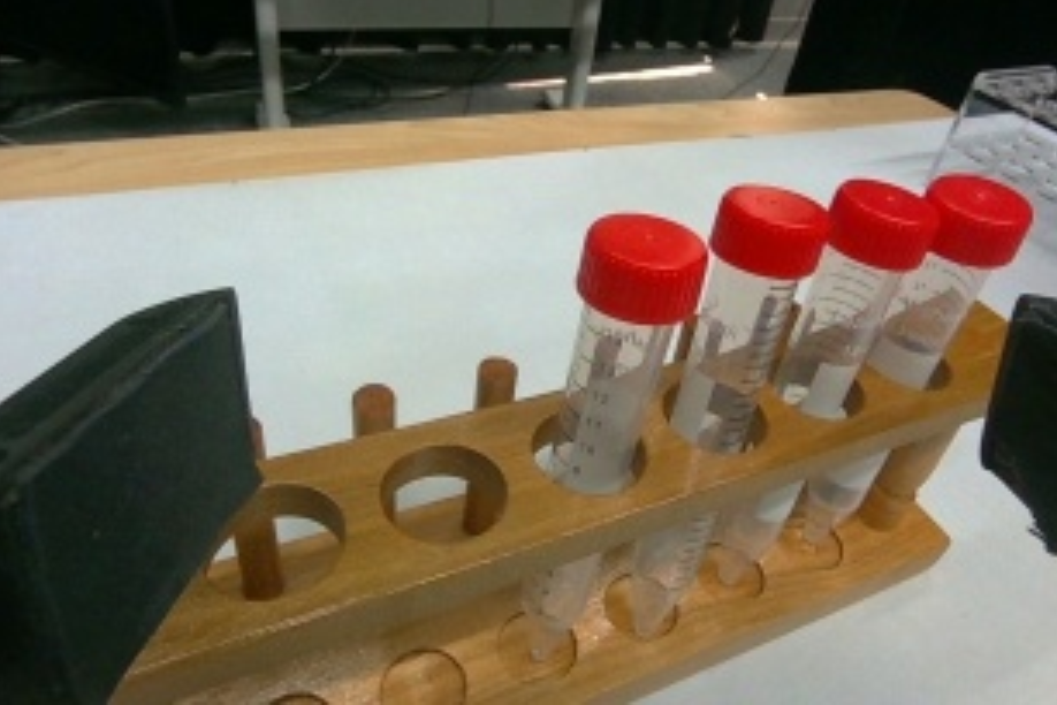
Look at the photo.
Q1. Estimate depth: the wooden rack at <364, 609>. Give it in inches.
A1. 5 in

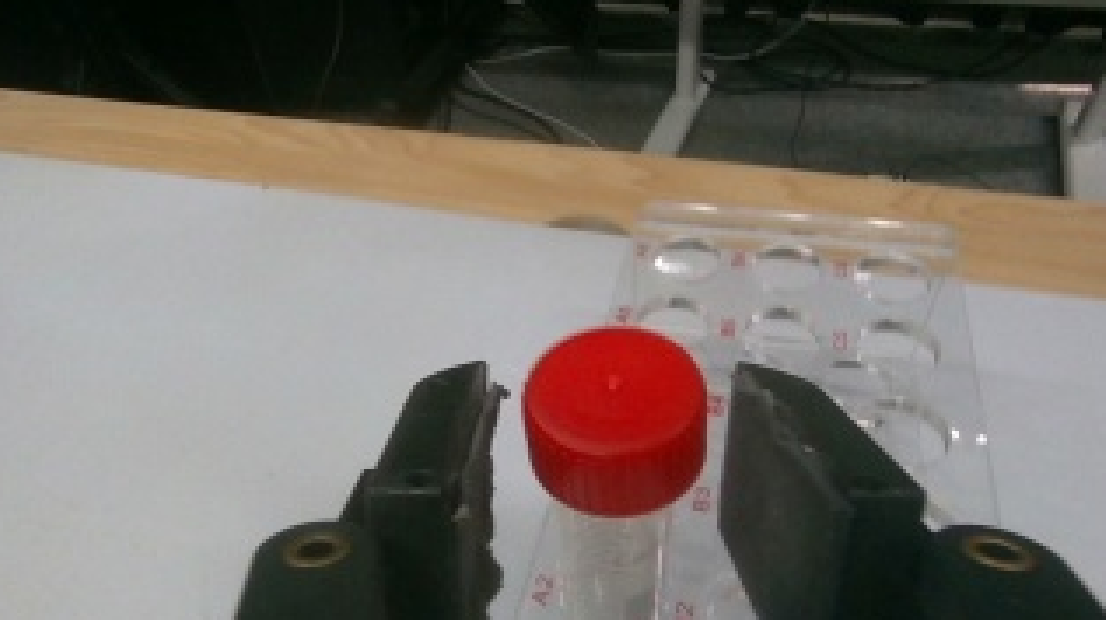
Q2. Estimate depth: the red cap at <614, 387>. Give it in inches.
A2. 3 in

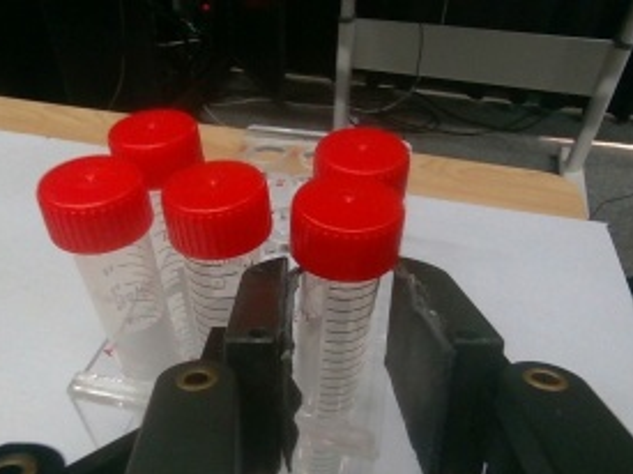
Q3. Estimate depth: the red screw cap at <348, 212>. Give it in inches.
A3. 3 in

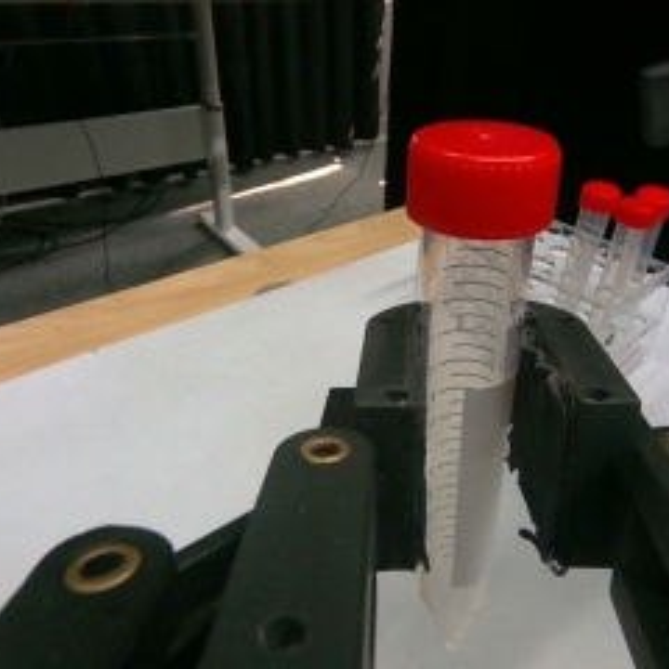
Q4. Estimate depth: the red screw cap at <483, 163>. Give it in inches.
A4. 3 in

